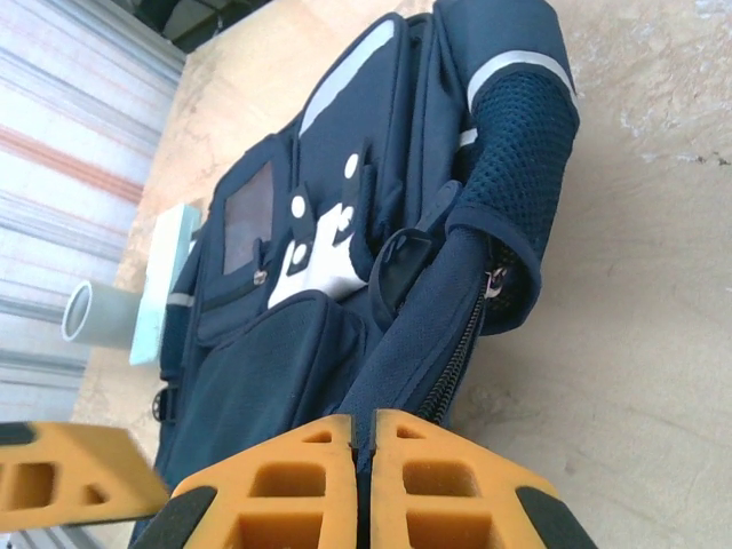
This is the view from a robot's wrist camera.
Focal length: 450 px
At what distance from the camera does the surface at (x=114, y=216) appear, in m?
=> 0.734 metres
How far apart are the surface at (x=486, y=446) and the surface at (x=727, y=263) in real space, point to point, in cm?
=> 15.4 centimetres
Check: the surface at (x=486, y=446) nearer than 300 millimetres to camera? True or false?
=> True
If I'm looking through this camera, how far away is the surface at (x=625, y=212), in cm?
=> 24.9 centimetres
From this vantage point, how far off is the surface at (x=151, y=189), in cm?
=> 70.0 centimetres
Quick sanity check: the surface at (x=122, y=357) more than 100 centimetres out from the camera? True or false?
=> False
